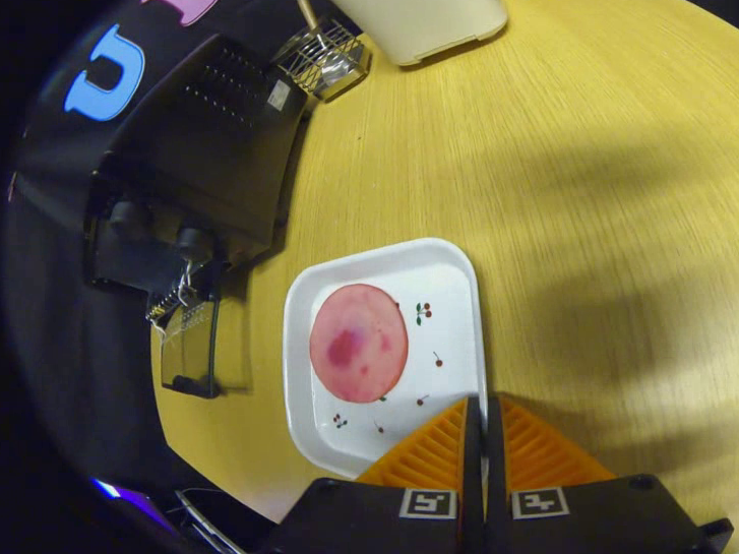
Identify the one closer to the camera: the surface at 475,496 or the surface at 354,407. That's the surface at 475,496.
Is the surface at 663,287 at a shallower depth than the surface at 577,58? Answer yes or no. Yes.
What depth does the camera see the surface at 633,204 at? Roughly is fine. 0.12 m or so.
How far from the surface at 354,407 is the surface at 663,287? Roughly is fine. Around 0.20 m, point to point.
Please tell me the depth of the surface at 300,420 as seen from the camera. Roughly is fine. 0.22 m.
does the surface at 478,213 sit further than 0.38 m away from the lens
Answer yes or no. No.
